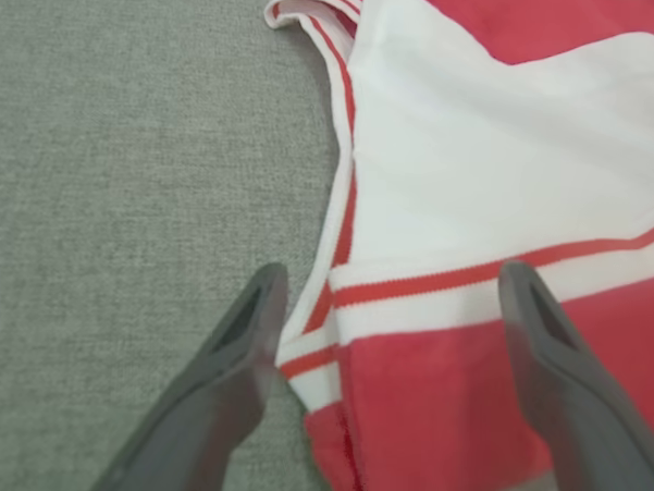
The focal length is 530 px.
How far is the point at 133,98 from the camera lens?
0.16 m

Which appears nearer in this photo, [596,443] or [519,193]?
[596,443]

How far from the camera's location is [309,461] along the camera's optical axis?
0.10 metres

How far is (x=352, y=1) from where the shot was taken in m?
0.20

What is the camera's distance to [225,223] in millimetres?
136

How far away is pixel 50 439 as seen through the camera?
0.10m

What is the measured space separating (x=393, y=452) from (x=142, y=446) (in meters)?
0.04

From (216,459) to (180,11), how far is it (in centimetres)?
17.7

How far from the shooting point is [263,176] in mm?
148

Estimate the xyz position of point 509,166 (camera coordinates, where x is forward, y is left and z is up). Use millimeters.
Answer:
(154, -55, 24)

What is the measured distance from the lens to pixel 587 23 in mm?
237

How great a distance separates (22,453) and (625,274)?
0.14 meters

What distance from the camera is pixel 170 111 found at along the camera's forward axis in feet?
0.53

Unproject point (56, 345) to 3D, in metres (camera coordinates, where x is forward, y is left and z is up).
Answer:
(0.111, 0.054, -0.020)

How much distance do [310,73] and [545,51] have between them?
0.10 m

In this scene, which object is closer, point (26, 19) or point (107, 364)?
point (107, 364)

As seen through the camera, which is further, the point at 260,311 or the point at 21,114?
the point at 21,114

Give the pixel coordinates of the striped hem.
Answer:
(412, 310)
